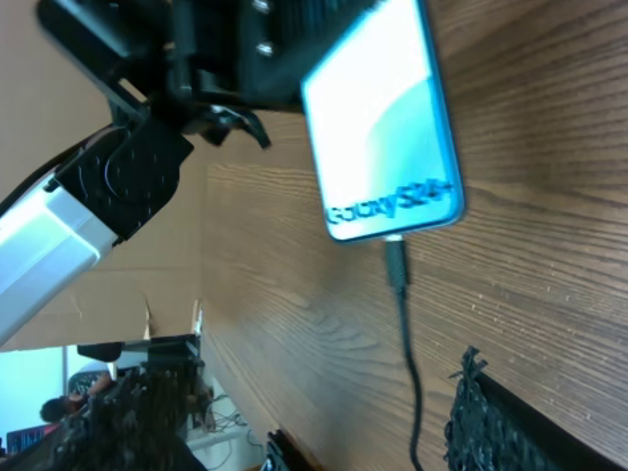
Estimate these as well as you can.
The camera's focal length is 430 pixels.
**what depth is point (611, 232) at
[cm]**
24.1 centimetres.

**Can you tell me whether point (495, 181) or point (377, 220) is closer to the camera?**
Point (377, 220).

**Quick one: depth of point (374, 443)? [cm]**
42.9 centimetres.

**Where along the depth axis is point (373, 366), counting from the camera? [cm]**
43.0 centimetres.

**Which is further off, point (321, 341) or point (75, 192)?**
Point (321, 341).

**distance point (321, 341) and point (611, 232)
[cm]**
34.3 centimetres.

